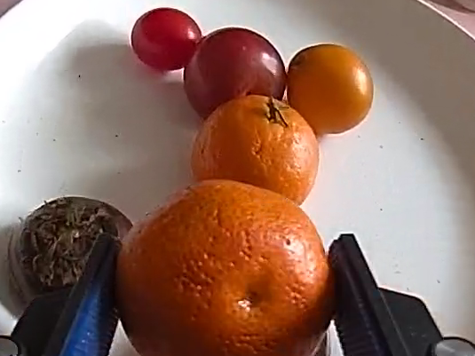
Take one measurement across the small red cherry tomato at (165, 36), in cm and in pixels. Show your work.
Real size ~ 2.8 cm
Endpoints: (147, 66), (181, 11)
Apparent size = sqrt((181 - 147)**2 + (66 - 11)**2) = 65 px
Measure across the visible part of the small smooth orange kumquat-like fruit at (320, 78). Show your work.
Real size ~ 3.8 cm
Endpoints: (297, 53), (361, 121)
Apparent size = sqrt((361 - 297)**2 + (121 - 53)**2) = 93 px
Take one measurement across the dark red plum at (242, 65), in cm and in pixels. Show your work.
Real size ~ 3.9 cm
Endpoints: (183, 81), (280, 56)
Apparent size = sqrt((280 - 183)**2 + (81 - 56)**2) = 100 px
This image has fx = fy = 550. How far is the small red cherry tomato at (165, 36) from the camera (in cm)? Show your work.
Distance = focal length * real size / apparent size = 550 * 2.8 / 65 = 23.7 cm
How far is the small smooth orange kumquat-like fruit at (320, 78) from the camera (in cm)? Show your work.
Distance = focal length * real size / apparent size = 550 * 3.8 / 93 = 22.5 cm
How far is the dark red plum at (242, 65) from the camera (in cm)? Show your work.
Distance = focal length * real size / apparent size = 550 * 3.9 / 100 = 21.4 cm
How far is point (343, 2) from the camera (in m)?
0.280
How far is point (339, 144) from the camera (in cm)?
23.5
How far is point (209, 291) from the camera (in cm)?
9.5
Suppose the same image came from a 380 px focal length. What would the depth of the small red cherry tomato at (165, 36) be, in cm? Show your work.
Distance = focal length * real size / apparent size = 380 * 2.8 / 65 = 16.4 cm
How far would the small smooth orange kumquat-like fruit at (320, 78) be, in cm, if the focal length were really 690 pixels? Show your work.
Distance = focal length * real size / apparent size = 690 * 3.8 / 93 = 28.2 cm
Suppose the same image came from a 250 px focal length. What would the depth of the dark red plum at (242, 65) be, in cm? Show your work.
Distance = focal length * real size / apparent size = 250 * 3.9 / 100 = 9.8 cm
